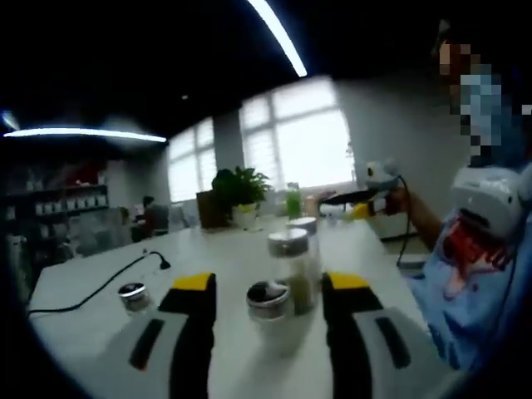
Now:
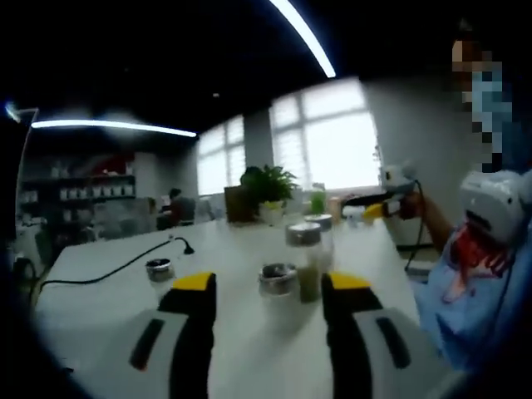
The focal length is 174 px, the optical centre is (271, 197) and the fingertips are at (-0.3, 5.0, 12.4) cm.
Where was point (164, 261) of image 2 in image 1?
[139, 286]
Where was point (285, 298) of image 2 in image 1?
[278, 320]
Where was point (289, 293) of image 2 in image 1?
[283, 316]
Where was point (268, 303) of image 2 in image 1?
[260, 328]
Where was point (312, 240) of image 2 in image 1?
[299, 250]
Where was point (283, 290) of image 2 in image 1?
[276, 314]
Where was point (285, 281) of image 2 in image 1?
[278, 304]
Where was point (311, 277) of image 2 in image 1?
[301, 289]
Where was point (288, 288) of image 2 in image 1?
[281, 311]
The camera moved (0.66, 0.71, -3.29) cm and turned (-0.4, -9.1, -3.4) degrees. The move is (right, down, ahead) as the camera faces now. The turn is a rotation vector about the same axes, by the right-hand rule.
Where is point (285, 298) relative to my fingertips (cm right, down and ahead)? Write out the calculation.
In image 1: (278, 320)
Lens distortion: too large to triangulate
Depth ≈ 16.7 cm
Right of the camera ≈ 1.6 cm
Down from the camera ≈ 11.1 cm
From the fingertips = (right, down, depth) - fingertips = (1.6, 11.1, 16.7) - (-0.3, 5.0, 12.4) = (1.9, 6.1, 4.3) cm
Between the fingers? no
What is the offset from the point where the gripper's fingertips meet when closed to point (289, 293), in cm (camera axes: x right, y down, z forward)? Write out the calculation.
In image 1: (283, 316)
Lens distortion: too large to triangulate
Depth ≈ 16.9 cm
Right of the camera ≈ 2.1 cm
Down from the camera ≈ 10.6 cm
From the fingertips = (right, down, depth) - fingertips = (2.1, 10.6, 16.9) - (-0.3, 5.0, 12.4) = (2.4, 5.6, 4.5) cm
Between the fingers? no
